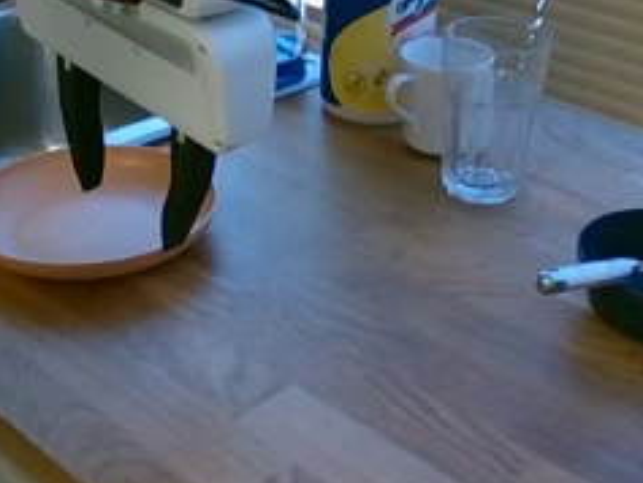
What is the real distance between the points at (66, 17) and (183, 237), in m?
0.149
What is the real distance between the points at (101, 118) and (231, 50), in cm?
17.0
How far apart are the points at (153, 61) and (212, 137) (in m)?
0.058
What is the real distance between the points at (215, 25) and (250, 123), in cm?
5.8
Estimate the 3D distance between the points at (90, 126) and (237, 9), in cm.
17.9
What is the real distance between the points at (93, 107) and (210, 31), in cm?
16.3
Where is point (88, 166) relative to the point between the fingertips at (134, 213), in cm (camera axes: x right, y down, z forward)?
-3.1, -3.1, 0.5
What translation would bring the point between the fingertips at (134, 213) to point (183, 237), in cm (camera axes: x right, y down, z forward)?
3.5, 1.7, -3.0
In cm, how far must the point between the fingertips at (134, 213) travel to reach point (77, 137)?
6.1
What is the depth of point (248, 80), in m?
0.563
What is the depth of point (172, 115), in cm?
60.1
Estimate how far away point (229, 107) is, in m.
0.562
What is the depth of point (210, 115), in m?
0.577
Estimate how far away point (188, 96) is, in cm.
58.5
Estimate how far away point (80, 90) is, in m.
0.670
